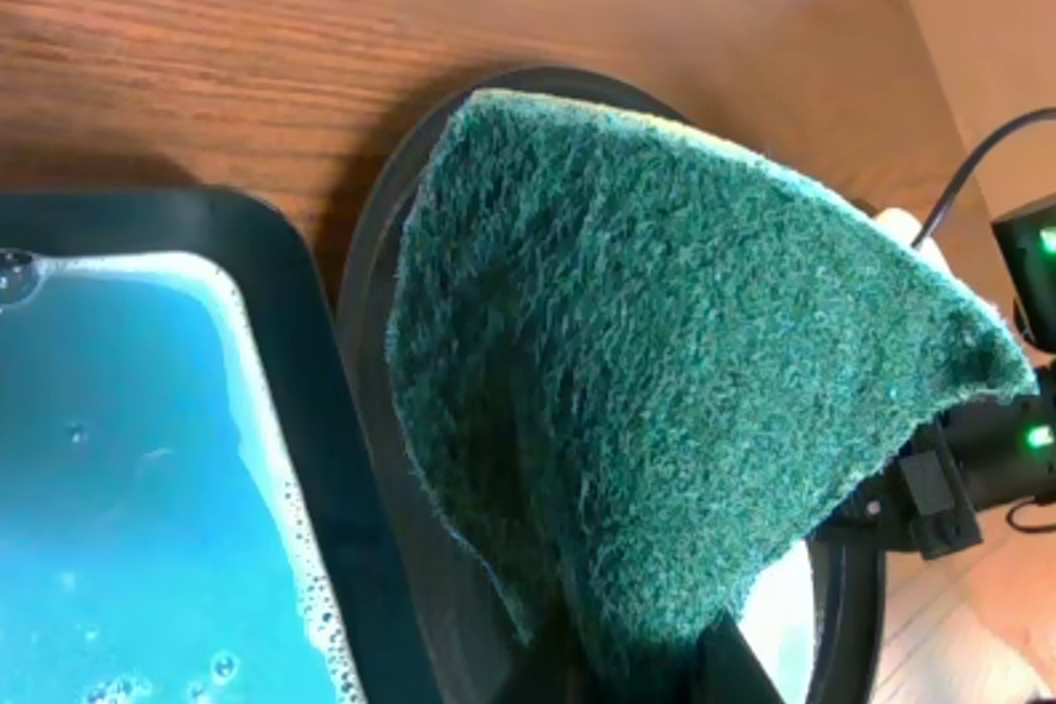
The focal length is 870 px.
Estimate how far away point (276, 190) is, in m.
0.299
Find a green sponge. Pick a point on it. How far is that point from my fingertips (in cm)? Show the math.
Where the fingertips would meet: at (627, 644), depth ≈ 9.5 cm
Green sponge: at (678, 348), depth ≈ 8.6 cm
Ahead = object depth − fingertip depth = 8.6 − 9.5 = -0.9 cm
Right of the fingertips ≈ 0.5 cm
Down from the fingertips ≈ -3.3 cm
Straight-line distance = √(ahead² + right² + down²) = √((-0.9)² + 0.5² + (-3.3)²) = 3.5 cm
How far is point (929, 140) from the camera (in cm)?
90.0
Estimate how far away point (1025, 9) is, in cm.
89.6
